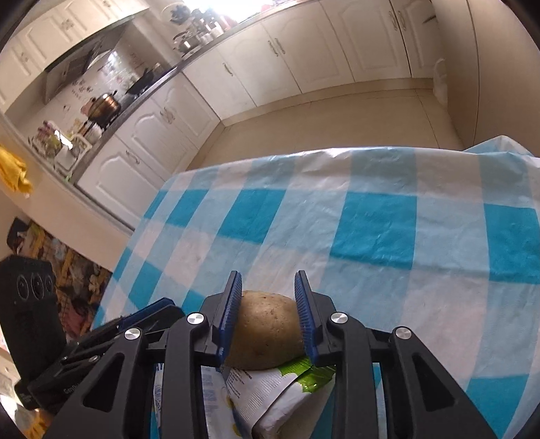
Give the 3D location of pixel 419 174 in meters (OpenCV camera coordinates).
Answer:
(0.110, -0.034, 0.127)

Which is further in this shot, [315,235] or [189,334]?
[315,235]

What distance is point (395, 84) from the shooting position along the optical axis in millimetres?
1020

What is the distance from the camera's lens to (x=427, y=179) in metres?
0.122

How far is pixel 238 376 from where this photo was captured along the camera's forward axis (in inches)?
3.50

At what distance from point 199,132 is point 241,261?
1.759 meters

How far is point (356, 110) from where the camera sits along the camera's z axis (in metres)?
1.113

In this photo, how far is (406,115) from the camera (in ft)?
2.954

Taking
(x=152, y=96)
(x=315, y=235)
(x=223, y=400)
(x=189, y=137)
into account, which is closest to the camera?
(x=223, y=400)

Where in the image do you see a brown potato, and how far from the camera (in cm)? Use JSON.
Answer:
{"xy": [265, 335], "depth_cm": 9.0}

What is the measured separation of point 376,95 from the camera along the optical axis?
3.610 ft

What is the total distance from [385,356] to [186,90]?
77.16 inches

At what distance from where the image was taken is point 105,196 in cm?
102.8

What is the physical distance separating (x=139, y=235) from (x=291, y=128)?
1.256m

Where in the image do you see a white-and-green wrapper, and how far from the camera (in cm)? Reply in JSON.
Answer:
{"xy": [269, 394], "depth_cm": 7.3}

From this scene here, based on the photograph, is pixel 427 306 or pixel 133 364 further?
pixel 427 306

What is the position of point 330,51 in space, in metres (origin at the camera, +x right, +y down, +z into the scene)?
(0.378, -1.061, 1.001)

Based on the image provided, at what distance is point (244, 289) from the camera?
5.88 inches

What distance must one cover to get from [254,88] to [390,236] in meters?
1.680
